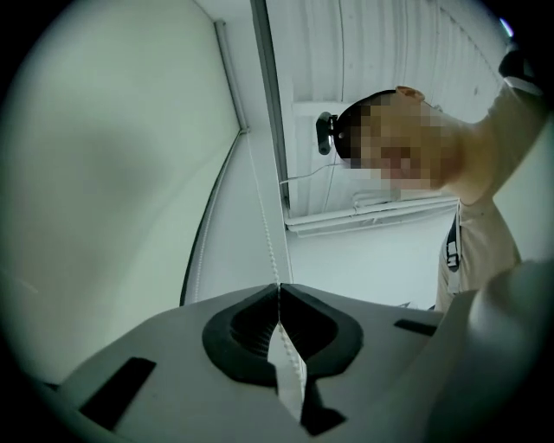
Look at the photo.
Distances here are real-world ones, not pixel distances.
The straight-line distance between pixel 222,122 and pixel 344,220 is 178.4cm.
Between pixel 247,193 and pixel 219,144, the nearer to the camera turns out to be pixel 247,193.
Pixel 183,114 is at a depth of 25.4cm.
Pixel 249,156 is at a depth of 57.9cm.
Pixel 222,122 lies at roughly 51.7cm from the camera.
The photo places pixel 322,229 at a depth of 202.5cm.
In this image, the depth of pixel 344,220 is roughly 174.8cm.
